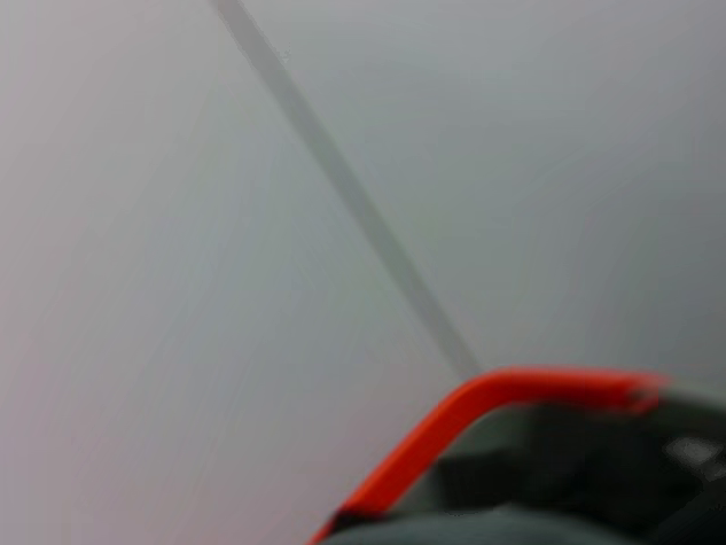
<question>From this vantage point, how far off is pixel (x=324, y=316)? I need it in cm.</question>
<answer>about 42.8 cm</answer>
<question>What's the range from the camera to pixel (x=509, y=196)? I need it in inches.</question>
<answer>about 18.2 in</answer>
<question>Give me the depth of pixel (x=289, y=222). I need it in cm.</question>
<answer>about 41.7 cm</answer>
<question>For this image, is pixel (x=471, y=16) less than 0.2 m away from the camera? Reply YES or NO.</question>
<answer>NO</answer>
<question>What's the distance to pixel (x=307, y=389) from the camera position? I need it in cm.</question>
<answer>about 42.8 cm</answer>
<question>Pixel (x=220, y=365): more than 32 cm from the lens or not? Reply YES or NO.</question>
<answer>YES</answer>
